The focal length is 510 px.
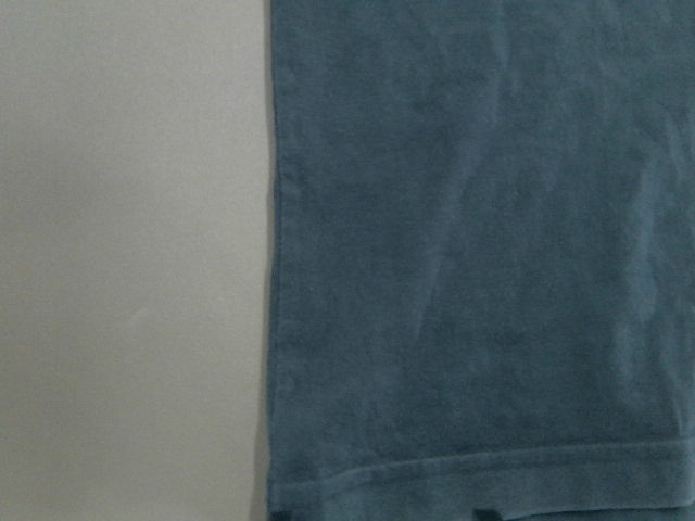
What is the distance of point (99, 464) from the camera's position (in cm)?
16.0

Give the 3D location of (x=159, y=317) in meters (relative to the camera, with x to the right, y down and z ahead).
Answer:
(-0.064, 0.018, 0.171)

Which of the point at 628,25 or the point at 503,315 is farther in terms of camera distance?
the point at 628,25

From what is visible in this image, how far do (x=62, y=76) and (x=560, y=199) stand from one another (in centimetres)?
19.3

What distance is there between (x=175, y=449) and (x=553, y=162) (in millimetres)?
179

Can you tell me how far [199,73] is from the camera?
0.613ft

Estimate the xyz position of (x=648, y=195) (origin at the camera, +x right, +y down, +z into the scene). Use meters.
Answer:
(0.127, -0.028, 0.212)

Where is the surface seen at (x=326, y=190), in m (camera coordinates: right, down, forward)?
(-0.008, -0.027, 0.189)

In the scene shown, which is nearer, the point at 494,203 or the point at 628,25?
the point at 494,203

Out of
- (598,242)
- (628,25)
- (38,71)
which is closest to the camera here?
(38,71)

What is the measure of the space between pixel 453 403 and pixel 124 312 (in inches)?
4.69

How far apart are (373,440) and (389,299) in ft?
0.164

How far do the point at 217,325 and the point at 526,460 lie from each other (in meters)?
0.122

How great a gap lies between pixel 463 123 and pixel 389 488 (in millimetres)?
141

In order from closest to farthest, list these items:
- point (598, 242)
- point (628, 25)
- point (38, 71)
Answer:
point (38, 71) < point (598, 242) < point (628, 25)

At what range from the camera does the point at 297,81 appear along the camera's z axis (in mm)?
193

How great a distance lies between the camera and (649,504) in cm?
18.8

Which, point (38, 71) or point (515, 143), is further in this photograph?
point (515, 143)

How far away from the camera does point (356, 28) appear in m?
0.202

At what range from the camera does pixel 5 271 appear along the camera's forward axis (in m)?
0.165

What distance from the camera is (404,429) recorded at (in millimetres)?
179

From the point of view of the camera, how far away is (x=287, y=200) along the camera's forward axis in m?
0.185

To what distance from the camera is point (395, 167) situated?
0.195 metres
